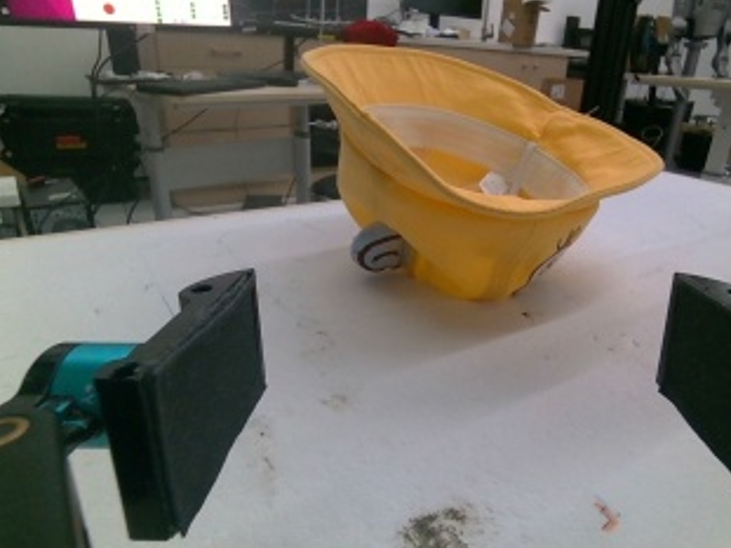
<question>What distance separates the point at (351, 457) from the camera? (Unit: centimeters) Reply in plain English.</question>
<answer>In this image, the depth of the point at (351, 457) is roughly 18.4 centimeters.</answer>
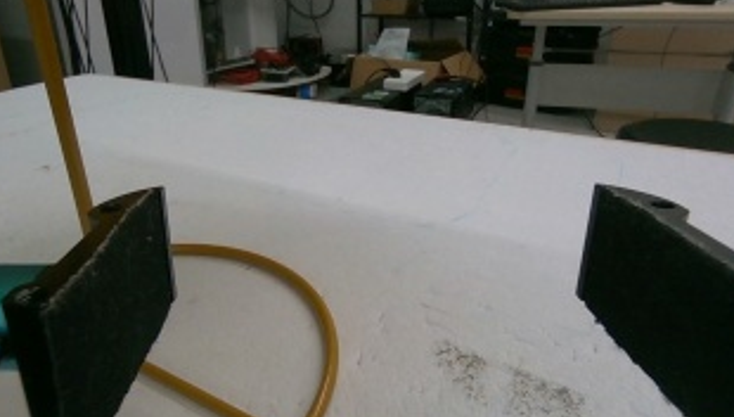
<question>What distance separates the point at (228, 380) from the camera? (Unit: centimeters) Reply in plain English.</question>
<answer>In this image, the depth of the point at (228, 380) is roughly 18.1 centimeters.</answer>
